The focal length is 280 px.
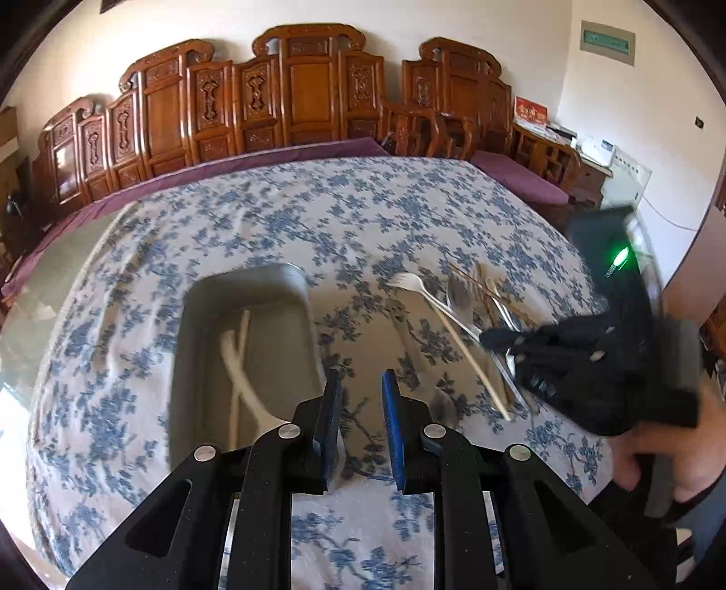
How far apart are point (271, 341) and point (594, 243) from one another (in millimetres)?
268

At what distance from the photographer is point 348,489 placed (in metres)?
0.181

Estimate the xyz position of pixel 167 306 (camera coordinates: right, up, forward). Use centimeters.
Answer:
(-24.6, 0.3, 29.0)

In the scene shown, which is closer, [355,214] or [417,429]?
[417,429]

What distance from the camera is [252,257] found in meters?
0.357

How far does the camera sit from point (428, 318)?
30.1cm

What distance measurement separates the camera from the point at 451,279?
1.138ft

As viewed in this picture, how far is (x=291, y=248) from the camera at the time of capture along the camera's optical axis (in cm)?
37.2

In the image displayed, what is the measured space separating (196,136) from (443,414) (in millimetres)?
1396

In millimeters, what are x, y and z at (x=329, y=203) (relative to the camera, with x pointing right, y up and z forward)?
(-59, 187, 467)

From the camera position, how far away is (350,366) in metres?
0.257

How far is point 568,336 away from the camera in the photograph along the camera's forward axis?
0.533 feet

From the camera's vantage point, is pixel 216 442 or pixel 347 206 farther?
pixel 347 206

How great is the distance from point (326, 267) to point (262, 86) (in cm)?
115.6

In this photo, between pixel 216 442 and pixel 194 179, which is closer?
pixel 216 442

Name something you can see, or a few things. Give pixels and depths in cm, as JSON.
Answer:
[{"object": "grey tray", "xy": [204, 290], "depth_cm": 25.2}, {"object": "blue-flowered cloth", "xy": [318, 218], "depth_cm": 43.1}, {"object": "white fork", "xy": [408, 282], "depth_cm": 30.9}]

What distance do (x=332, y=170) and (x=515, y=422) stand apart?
23.45 inches

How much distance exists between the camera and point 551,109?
124.0 centimetres
